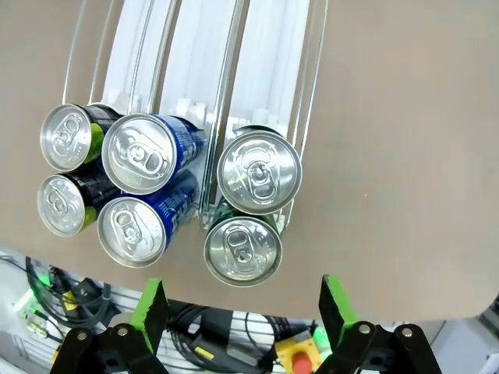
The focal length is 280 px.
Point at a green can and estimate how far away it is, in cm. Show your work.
Pixel: (243, 245)
Edge pixels: (207, 235), (281, 261)
Size in pixels = sqrt((281 - 207)^2 + (261 - 235)^2) = 78 px
Real size ≈ 5.1 cm
Depth = focal length * real size / size in pixels = 280 * 5.1 / 78 = 18.3 cm
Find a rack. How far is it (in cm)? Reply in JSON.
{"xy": [215, 124], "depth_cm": 29.3}
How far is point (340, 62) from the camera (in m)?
0.284
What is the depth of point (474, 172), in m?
0.316
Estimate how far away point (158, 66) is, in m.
0.279
